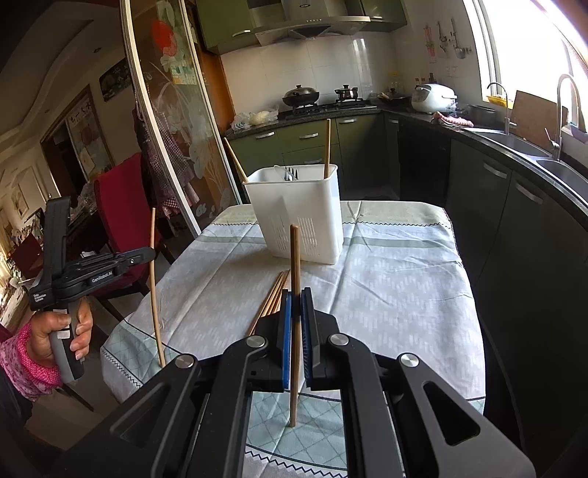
Is it pixel (336, 57) or pixel (318, 200) that's closer to the camera? Reply in plain English. That's pixel (318, 200).
closer one? pixel (337, 306) / pixel (353, 190)
Reply in plain English. Pixel (337, 306), it seems.
how far away is pixel (246, 297) from the camera in this shot
Reply in plain English. The depth is 365 millimetres.
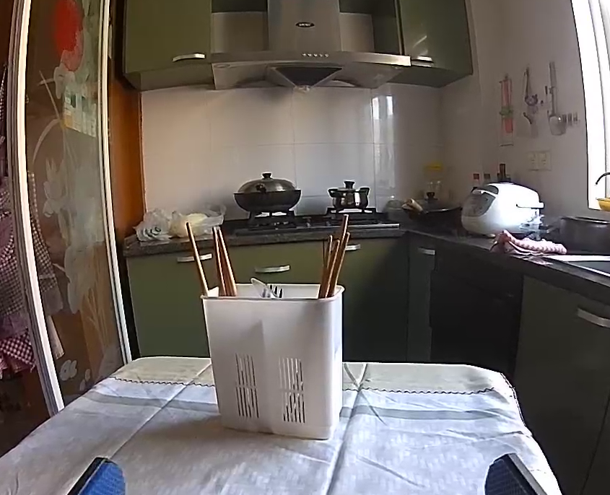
Is it pixel (443, 27) or pixel (427, 115) that's closer to the camera? Reply in plain English. That's pixel (443, 27).
closer one? pixel (541, 148) / pixel (237, 483)
Reply in plain English. Pixel (237, 483), it seems.
how far away is pixel (417, 275) from the camera in this shot
Reply in plain English. The depth is 1925 millimetres.
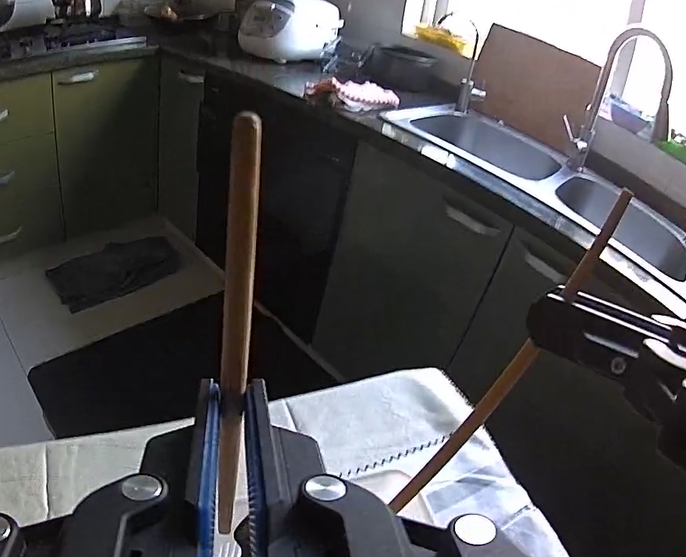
Is it pixel (204, 282) or pixel (489, 151) that's closer to the camera? Reply in plain English. That's pixel (489, 151).
closer one? pixel (306, 335) / pixel (149, 200)
Reply in plain English. Pixel (306, 335), it seems.
how far away is pixel (206, 26) from the camera in this shot
Reply in plain English. The depth is 1578 millimetres.
